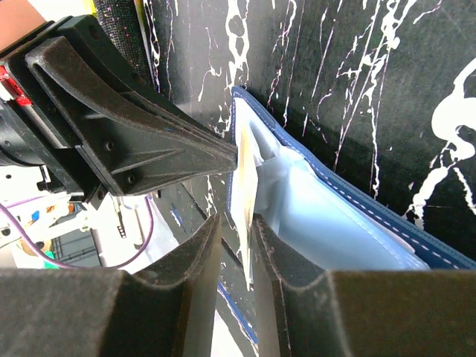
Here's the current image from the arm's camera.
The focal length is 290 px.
### Which way is the card holder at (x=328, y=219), left or right of the gripper jaws? Answer in JSON.
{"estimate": "right"}

